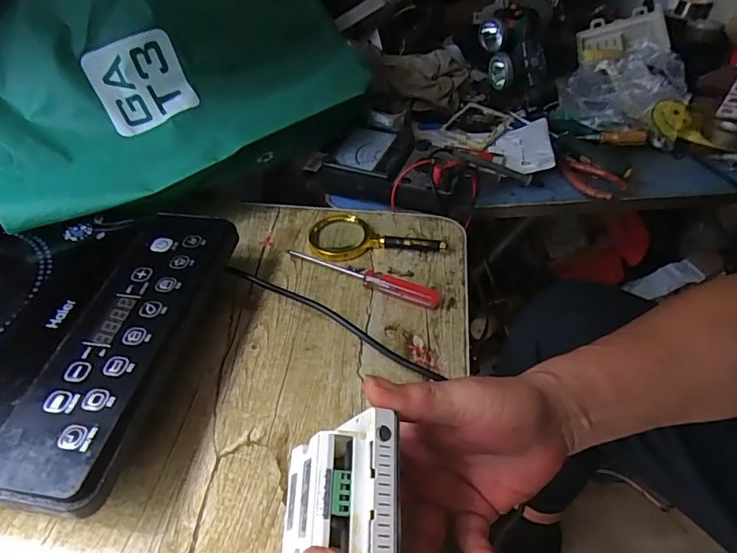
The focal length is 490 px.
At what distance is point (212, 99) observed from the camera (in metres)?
0.65

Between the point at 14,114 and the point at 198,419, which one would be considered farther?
the point at 14,114

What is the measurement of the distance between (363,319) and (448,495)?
0.20 meters

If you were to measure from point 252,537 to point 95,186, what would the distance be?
0.37m

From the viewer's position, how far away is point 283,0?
0.72 metres

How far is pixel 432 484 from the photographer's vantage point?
12.33 inches

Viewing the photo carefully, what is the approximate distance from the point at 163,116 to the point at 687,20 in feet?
2.92

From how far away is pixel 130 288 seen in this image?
1.377 feet

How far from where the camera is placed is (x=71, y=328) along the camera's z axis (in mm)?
392

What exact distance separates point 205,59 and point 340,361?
18.31 inches

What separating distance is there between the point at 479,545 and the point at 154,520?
0.23 meters

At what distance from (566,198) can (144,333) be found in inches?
20.68

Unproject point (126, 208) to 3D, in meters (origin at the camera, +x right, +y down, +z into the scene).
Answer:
(-0.242, -0.068, 0.491)

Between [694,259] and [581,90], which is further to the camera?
[694,259]

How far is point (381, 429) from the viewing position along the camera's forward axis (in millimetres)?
255

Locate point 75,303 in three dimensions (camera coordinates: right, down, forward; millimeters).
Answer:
(-243, 22, 409)

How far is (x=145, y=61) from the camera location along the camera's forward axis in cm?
61.2

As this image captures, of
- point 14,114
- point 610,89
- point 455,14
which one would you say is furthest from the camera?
point 455,14

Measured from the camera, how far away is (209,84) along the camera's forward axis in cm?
65.8

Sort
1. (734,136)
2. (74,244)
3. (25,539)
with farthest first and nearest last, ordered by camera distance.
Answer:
(734,136) → (74,244) → (25,539)

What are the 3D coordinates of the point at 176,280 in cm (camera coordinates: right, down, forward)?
(-16.5, 0.3, 42.4)

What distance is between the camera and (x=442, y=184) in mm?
576

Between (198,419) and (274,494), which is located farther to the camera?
(198,419)
